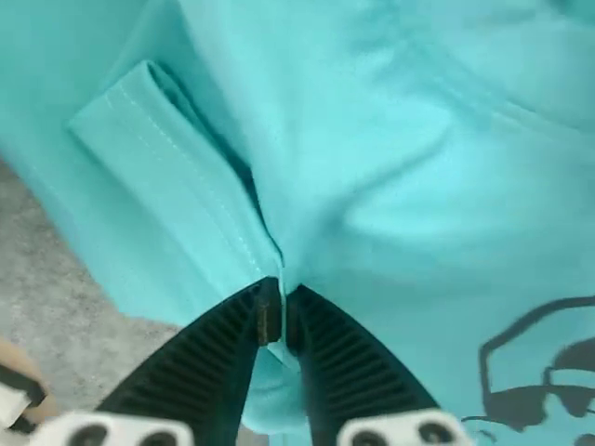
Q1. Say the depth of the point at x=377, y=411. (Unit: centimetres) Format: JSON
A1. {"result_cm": 8.1}

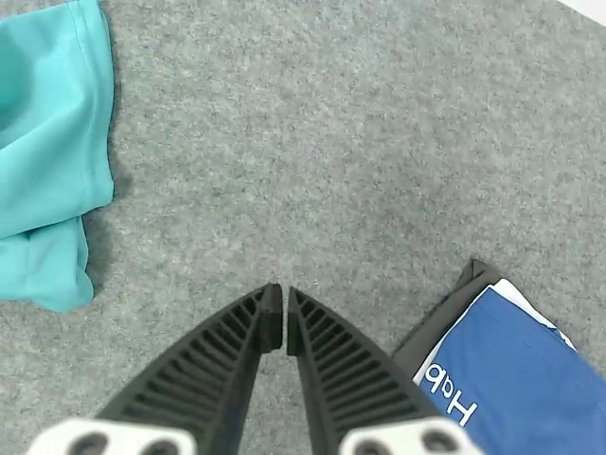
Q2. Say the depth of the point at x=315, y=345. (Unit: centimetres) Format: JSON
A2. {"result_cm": 10.7}

